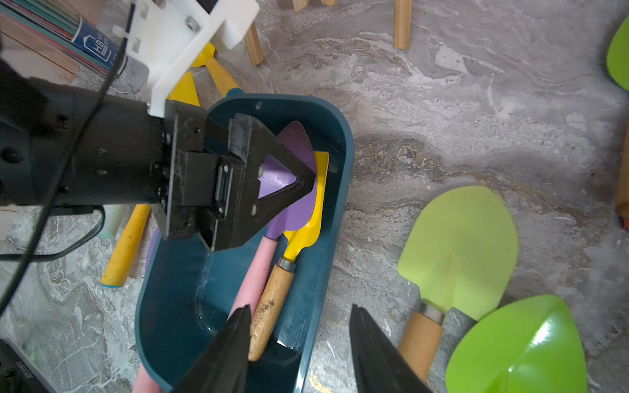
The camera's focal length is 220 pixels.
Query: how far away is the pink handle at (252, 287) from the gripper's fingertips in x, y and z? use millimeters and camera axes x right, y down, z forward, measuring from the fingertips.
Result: (-48, 34, 118)
